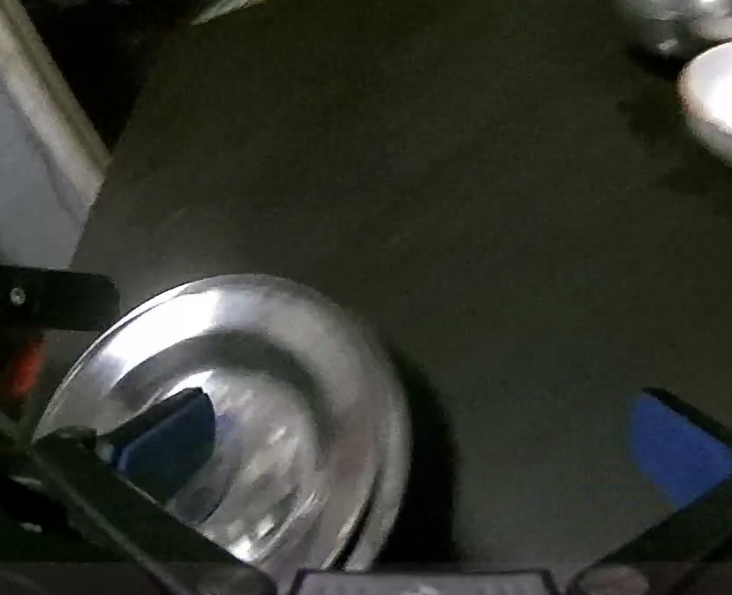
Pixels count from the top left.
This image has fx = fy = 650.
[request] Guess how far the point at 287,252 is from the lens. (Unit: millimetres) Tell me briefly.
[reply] The point at 287,252 appears at a camera distance of 346 millimetres.
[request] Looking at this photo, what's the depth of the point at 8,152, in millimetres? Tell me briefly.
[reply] The distance between the lens and the point at 8,152 is 1003 millimetres.
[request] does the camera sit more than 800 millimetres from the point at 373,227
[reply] No.
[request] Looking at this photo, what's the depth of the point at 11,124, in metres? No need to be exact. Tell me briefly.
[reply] The point at 11,124 appears at a camera distance of 0.96 metres.
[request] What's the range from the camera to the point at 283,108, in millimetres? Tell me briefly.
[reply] The point at 283,108 sits 442 millimetres from the camera.
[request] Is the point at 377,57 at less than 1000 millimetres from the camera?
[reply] Yes.
